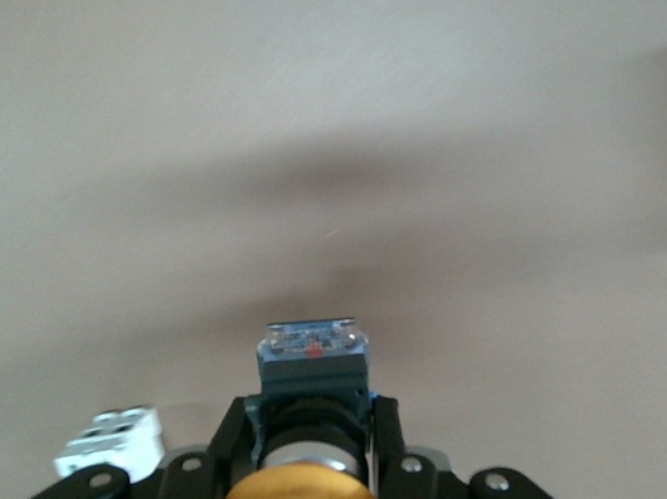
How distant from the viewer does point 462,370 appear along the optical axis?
291mm

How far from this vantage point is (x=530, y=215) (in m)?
0.268

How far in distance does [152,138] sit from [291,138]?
0.241 feet

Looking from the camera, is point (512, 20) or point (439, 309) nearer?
point (512, 20)

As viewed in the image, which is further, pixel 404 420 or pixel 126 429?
pixel 404 420

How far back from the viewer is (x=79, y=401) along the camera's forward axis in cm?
29.9

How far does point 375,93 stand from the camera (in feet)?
0.832

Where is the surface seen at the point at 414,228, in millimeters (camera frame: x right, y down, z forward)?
(45, -12, 270)

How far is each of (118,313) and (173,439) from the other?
0.087m

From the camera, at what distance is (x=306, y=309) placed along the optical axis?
28.3 cm

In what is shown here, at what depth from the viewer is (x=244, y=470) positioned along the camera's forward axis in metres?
0.144

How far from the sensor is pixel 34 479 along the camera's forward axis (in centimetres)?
31.3

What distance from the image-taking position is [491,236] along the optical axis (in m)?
0.271

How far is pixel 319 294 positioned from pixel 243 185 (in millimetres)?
74

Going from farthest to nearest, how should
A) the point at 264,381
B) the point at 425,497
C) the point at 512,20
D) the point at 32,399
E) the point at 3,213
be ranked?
the point at 32,399 > the point at 3,213 > the point at 512,20 > the point at 264,381 > the point at 425,497

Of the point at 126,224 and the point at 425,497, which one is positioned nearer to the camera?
the point at 425,497

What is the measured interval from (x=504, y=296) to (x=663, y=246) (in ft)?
0.313

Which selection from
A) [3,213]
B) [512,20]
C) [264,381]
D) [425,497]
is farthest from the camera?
[3,213]

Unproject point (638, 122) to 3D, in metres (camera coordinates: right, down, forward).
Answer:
(0.164, -0.069, 0.255)

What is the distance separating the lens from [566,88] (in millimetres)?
251

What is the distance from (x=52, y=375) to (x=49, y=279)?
0.199ft

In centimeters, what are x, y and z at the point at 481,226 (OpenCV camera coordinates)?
(8.3, -1.3, 27.0)

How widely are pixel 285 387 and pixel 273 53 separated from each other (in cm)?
17.6
